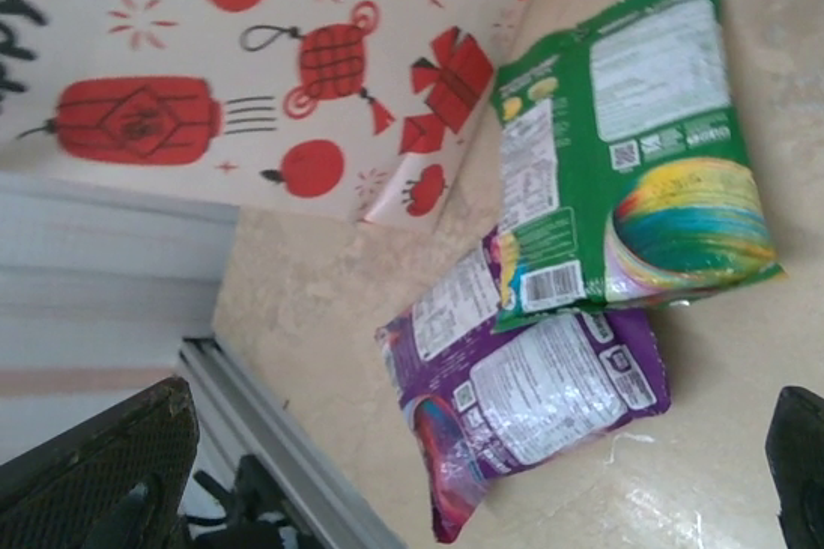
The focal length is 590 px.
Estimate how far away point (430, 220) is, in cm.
38.7
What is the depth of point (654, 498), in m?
0.26
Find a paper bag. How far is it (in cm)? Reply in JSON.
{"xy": [278, 33], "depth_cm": 26.2}
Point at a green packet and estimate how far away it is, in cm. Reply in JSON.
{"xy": [633, 209], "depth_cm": 25.2}
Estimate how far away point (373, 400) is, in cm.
41.3
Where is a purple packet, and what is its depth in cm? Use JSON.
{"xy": [496, 405], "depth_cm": 28.4}
